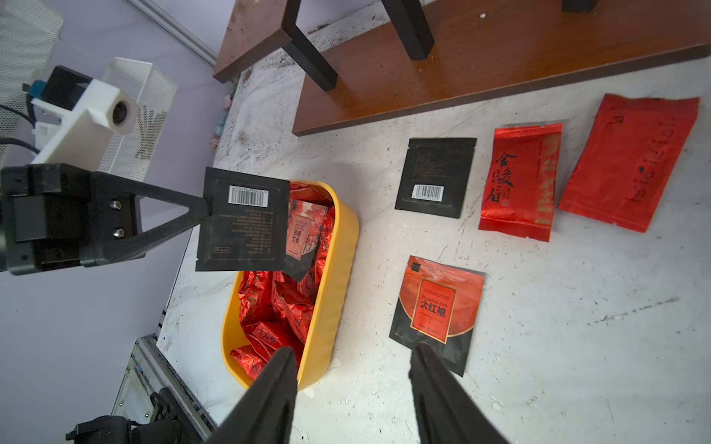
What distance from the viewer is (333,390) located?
0.301m

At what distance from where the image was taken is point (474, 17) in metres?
0.298

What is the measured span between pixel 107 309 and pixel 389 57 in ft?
2.634

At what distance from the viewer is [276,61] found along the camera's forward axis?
1.944 feet

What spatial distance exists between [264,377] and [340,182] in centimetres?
31.6

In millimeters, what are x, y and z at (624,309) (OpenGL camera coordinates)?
(203, -65, -185)

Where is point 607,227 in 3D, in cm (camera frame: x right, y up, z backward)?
(20.8, -0.8, -20.1)

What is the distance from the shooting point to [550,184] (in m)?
0.213

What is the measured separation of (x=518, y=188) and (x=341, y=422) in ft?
0.977

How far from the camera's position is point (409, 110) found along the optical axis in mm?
328

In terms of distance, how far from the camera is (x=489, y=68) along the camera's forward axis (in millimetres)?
273

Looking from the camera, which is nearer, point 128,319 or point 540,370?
point 540,370

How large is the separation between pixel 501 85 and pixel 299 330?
0.330m

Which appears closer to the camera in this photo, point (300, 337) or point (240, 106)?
point (300, 337)

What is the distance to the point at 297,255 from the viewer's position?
31.1 cm

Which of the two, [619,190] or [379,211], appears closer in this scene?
[619,190]

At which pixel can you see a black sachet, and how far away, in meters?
[243,222], 0.238 meters

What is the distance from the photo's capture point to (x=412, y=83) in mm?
327
